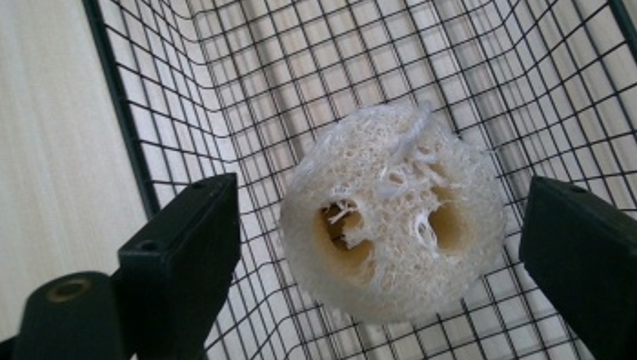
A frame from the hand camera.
(1) Compute the depth of the surface at (66, 182) in camera coordinates. I need it in cm. Round it.
Solution: 21 cm
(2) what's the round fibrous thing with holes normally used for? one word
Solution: Scrubbing
(3) I need to know if the loofah at (394, 213) is closer than 20 cm to the camera.
Solution: yes
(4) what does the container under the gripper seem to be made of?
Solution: It seems to be made of metal wire.
(5) what is distance of the surface at (403, 50) to the camera
I need it in cm. Round it.
Solution: 19 cm
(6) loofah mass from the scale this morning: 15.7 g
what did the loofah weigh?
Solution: 15.7 g
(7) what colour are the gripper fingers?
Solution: The gripper fingers are black.
